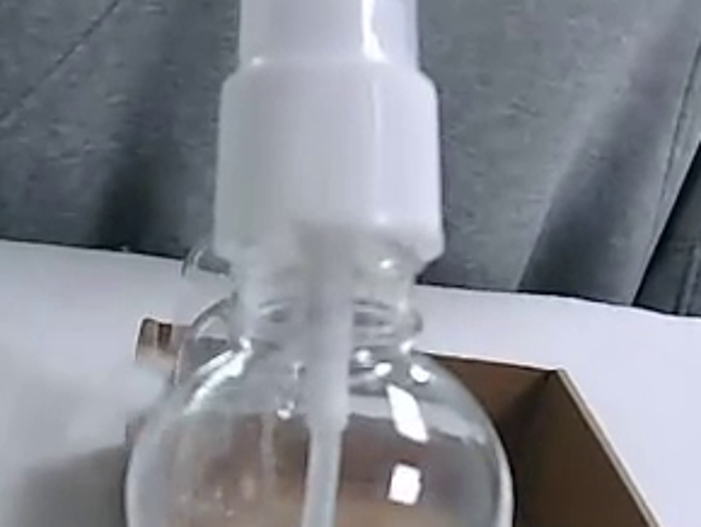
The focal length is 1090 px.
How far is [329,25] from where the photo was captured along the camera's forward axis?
0.350 ft

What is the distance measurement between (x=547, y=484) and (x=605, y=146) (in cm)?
21.4

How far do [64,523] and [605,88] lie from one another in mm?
314

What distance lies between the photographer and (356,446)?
0.331ft

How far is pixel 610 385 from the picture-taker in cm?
50.4

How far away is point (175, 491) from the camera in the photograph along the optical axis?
4.23 inches

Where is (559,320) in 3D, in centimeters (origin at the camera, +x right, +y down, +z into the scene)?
(10.3, 2.9, 54.7)

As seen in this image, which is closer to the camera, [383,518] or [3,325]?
[383,518]

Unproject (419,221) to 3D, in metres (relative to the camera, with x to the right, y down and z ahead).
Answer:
(0.006, -0.004, 0.105)

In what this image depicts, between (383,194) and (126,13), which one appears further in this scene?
(126,13)

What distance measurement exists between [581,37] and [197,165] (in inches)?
6.96

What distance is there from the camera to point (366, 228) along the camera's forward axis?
0.334 feet

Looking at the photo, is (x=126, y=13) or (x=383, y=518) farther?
(x=126, y=13)

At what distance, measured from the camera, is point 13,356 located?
41.8 cm

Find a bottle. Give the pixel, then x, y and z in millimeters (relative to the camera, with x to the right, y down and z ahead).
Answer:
(313, 446), at (-3, 17, 100)

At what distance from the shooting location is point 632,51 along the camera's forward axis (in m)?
0.51

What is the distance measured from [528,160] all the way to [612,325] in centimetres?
9.8

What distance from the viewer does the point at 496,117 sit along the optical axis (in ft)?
1.65
